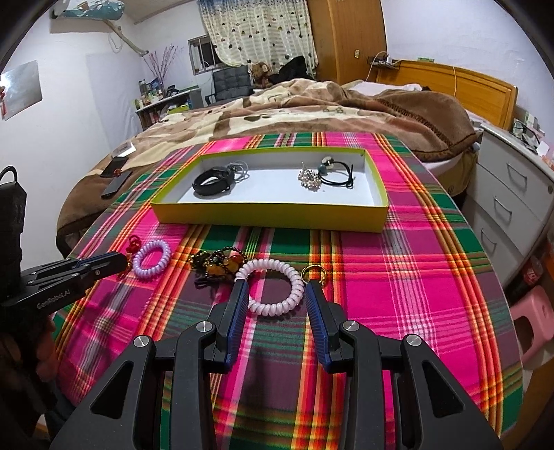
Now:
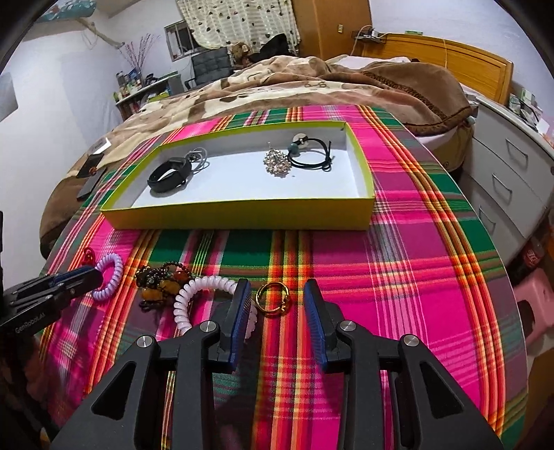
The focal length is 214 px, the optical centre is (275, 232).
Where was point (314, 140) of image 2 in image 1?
[339, 163]
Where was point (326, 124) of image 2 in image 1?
[348, 150]
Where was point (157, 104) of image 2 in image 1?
[179, 115]
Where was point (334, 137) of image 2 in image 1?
[355, 161]
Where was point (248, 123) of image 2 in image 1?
[278, 143]
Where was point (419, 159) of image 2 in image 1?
[423, 181]
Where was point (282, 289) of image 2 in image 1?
[321, 270]
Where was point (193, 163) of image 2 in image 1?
[235, 173]
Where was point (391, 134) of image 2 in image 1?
[401, 160]
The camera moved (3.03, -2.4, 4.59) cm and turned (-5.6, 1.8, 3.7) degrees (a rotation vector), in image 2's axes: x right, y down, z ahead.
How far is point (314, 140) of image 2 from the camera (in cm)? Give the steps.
Same point in image 1: (339, 163)
Lens distortion: too large to triangulate
Depth by eye ≈ 24.4 cm
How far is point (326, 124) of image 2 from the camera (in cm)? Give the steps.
Same point in image 1: (348, 150)
Lens distortion: too large to triangulate
Depth by eye ≈ 23.3 cm
